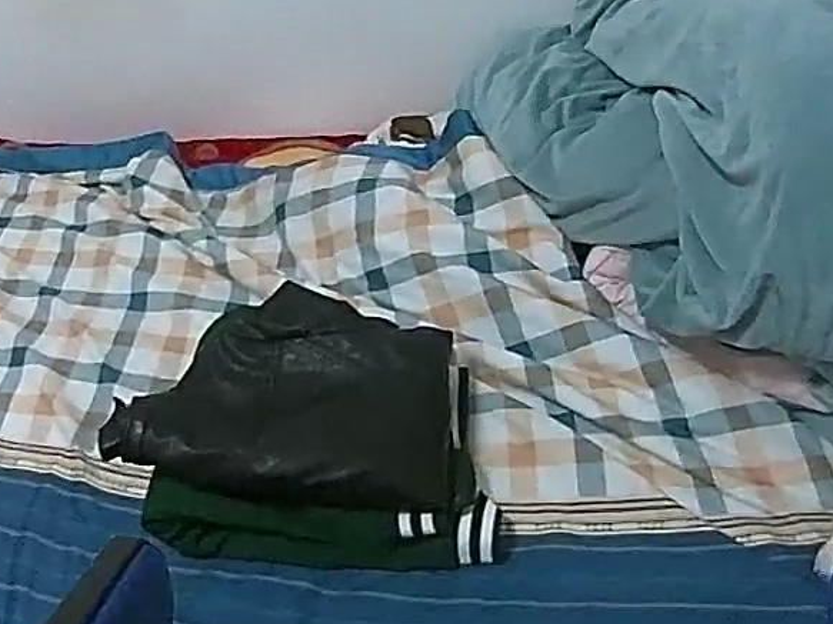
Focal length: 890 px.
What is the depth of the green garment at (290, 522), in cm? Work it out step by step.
Physical size ≈ 34.6 cm
Edge pixels: (141, 513), (505, 537)
Apparent size = √((505 - 141)² + (537 - 513)²) = 365 px
Depth = focal length · physical size / apparent size = 890 · 34.6 / 365 = 84.4 cm
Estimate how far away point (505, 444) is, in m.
0.911
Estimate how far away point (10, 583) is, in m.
0.765
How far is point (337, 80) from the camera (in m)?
1.375
